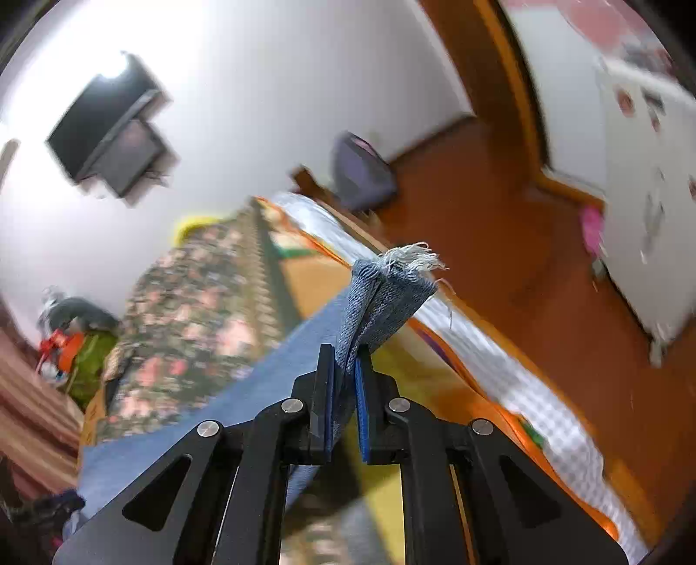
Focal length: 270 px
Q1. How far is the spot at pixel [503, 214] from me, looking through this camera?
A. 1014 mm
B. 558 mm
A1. A. 1014 mm

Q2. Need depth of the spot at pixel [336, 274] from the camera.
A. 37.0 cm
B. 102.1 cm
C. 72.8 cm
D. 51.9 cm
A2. A. 37.0 cm

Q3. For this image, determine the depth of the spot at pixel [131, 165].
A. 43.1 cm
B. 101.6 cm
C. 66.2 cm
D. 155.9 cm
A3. B. 101.6 cm

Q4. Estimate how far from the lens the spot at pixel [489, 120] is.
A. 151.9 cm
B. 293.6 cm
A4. A. 151.9 cm

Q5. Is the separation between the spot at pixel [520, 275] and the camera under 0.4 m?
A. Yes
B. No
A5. B. No

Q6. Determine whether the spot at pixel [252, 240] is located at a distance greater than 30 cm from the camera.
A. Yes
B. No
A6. A. Yes

